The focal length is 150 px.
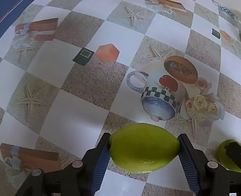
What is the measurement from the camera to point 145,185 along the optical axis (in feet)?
0.453

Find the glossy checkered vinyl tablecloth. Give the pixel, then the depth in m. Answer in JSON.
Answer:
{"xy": [117, 30], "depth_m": 0.197}

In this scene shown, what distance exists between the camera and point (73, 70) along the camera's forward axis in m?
0.174

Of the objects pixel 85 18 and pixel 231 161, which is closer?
pixel 231 161

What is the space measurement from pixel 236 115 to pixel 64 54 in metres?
0.264

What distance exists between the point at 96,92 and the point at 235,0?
41.7 centimetres

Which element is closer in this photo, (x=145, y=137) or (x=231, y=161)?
(x=145, y=137)

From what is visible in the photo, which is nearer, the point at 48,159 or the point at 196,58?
the point at 48,159

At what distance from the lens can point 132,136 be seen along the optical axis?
9.4 centimetres

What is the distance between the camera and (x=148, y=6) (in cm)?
22.0

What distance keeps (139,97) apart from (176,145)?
3.24 inches

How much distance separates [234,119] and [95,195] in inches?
8.45

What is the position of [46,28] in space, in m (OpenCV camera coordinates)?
(-0.122, -0.108, 0.192)

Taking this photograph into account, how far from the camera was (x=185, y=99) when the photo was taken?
17.2 centimetres

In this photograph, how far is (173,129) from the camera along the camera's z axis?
16.0 centimetres

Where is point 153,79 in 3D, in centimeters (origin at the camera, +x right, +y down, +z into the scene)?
(4.1, -2.3, 17.7)

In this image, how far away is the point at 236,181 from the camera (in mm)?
53

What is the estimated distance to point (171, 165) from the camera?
146 mm
